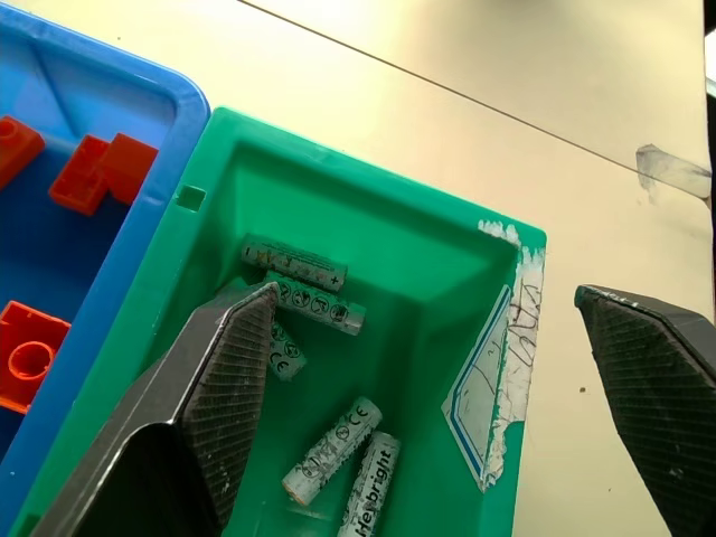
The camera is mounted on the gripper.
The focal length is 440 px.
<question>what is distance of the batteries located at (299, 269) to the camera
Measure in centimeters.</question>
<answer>19.2 centimeters</answer>
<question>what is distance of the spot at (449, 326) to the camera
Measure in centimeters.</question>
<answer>18.5 centimeters</answer>
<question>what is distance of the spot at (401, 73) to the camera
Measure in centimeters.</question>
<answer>28.4 centimeters</answer>
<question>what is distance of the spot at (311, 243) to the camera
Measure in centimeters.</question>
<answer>18.7 centimeters</answer>
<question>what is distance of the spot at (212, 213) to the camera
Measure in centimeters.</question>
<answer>13.4 centimeters</answer>
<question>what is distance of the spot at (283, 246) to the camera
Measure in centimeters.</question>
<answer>19.2 centimeters</answer>
